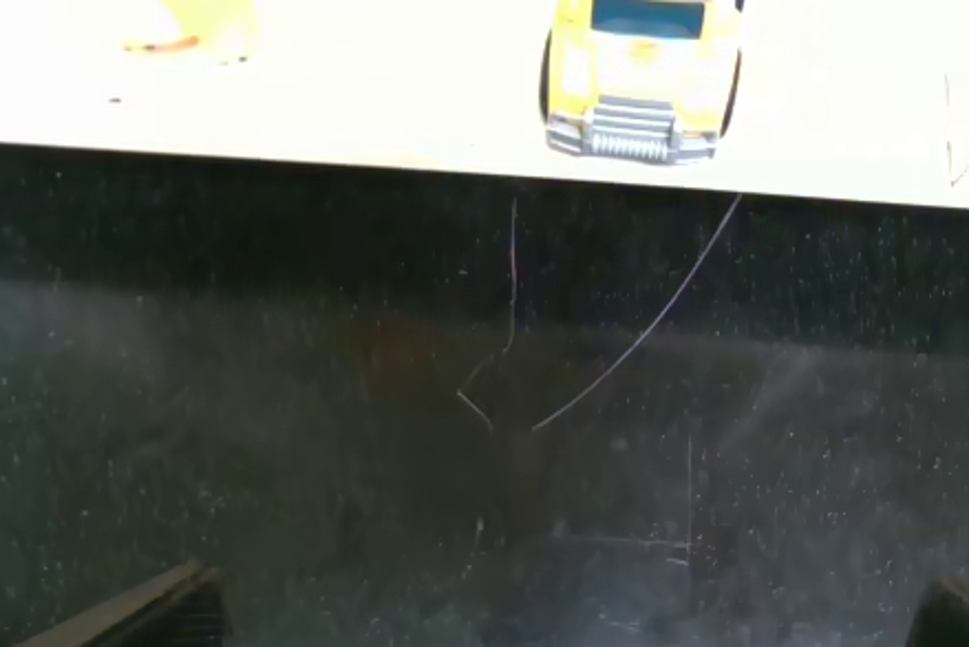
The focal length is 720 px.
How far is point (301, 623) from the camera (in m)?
0.304
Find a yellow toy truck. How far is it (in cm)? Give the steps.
Location: (643, 78)
Edge pixels: (544, 82), (736, 82)
Span in the image = 736 - 544 = 192 px
Physical span ≈ 5.7 cm
Depth = focal length · physical span / span in the image = 720 · 5.7 / 192 = 21.4 cm
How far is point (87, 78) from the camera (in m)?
0.268
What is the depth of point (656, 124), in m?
0.216
